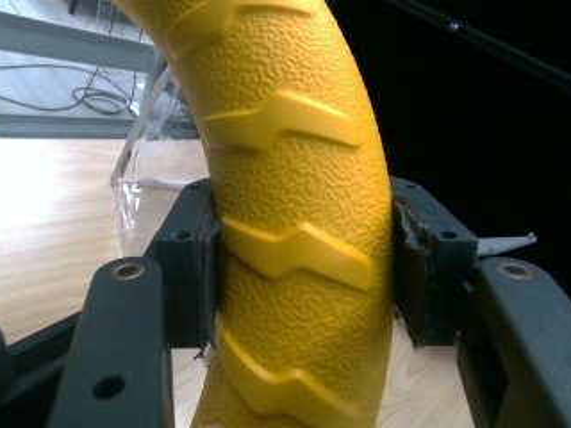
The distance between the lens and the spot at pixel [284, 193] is eight centimetres.
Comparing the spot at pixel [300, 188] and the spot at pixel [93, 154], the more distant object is the spot at pixel [93, 154].
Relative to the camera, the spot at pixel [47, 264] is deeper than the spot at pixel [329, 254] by twenty-seven centimetres.
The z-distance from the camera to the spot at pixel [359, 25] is one hundred fifty-four centimetres.
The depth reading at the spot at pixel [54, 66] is two hundred seven centimetres.
